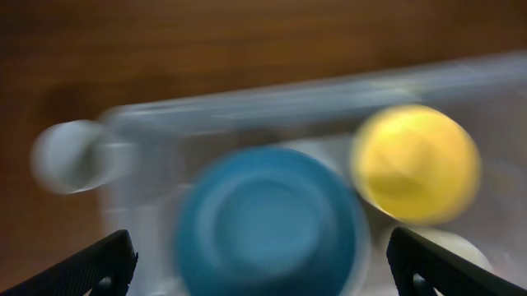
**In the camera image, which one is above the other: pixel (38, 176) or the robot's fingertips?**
Pixel (38, 176) appears above the robot's fingertips in the camera image.

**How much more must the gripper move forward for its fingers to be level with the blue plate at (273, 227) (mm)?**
I'd say 183 mm.

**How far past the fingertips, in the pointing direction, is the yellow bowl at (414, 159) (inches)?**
That'd be 8.3 in.

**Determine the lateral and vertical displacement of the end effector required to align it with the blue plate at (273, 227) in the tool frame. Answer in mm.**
To line the gripper up with the blue plate at (273, 227) in its own frame, it should move 12 mm to the right and 161 mm down.

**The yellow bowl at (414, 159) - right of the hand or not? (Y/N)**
Y

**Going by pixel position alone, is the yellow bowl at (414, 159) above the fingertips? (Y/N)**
Y.

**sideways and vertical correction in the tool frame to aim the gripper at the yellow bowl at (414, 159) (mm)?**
The gripper should go 181 mm to the right and 81 mm down.

